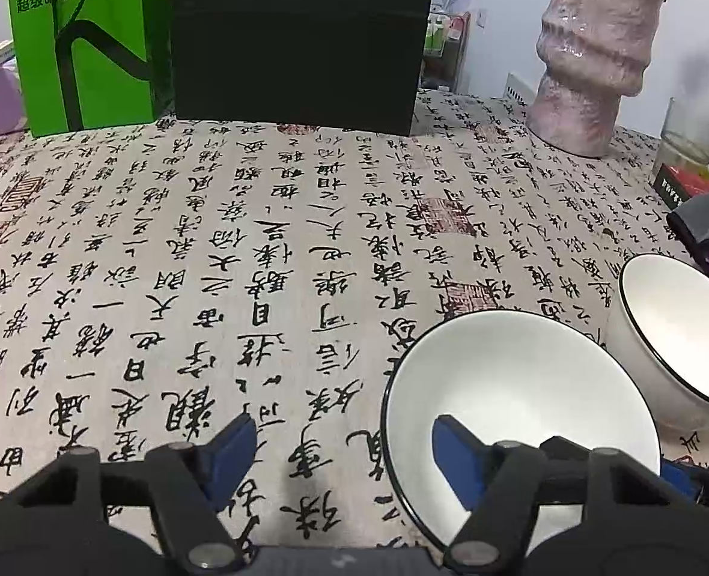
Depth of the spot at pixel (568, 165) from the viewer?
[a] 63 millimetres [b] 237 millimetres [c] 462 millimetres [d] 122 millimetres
c
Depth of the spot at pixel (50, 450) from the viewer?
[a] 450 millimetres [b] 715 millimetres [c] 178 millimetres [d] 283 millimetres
c
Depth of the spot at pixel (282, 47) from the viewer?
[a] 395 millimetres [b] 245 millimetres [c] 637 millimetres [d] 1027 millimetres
a
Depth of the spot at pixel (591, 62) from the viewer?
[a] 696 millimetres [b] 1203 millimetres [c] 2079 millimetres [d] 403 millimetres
d
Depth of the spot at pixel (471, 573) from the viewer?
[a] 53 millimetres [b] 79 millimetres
a
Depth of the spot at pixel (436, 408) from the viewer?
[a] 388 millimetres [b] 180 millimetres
b
